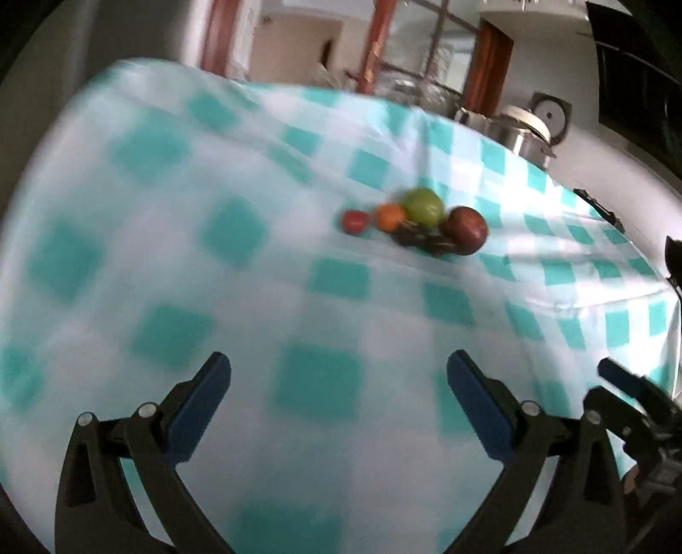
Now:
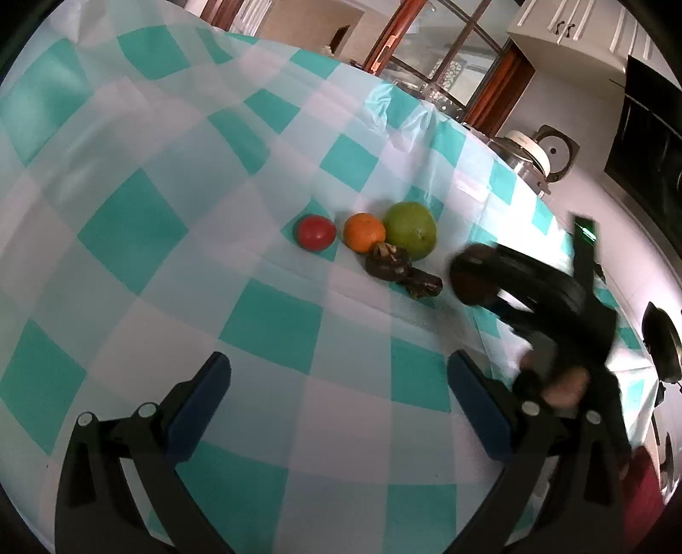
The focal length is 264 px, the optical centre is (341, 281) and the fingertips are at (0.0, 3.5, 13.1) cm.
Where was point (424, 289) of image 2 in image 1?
[443, 248]
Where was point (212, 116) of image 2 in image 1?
[260, 152]
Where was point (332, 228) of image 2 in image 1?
[364, 216]
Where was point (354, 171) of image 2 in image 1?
[371, 174]
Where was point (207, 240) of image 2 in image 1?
[278, 235]
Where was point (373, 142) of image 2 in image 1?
[381, 149]
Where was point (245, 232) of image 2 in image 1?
[303, 227]
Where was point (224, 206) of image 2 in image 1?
[286, 211]
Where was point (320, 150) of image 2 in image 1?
[343, 163]
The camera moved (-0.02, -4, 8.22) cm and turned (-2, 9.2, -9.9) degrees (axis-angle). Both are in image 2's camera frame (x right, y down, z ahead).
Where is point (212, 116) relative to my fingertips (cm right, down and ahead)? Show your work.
Match in image 1: (260, 152)
Lens distortion: too large to triangulate
Estimated depth ≈ 13.3 cm
Right of the camera ≈ -8.5 cm
Down from the camera ≈ -10.8 cm
From the fingertips = (right, down, depth) − fingertips = (-8.5, -10.8, 13.3) − (0.0, 3.5, 13.1) = (-8.5, -14.3, 0.2) cm
Is that point where the fingertips would close? no
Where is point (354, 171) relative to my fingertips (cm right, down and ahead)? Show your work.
Match in image 1: (371, 174)
Lens distortion: small
Corrected for the turn = (371, 174) rotated by (2, -9.2, 9.9) degrees = (348, 168)
Disparity in x = 348 − 354 = -6 px, too small to triangulate
Estimated depth ≈ 28.2 cm
Right of the camera ≈ 1.4 cm
Down from the camera ≈ -12.6 cm
From the fingertips = (right, down, depth) − fingertips = (1.4, -12.6, 28.2) − (0.0, 3.5, 13.1) = (1.4, -16.1, 15.1) cm
Is that point where the fingertips would close? no
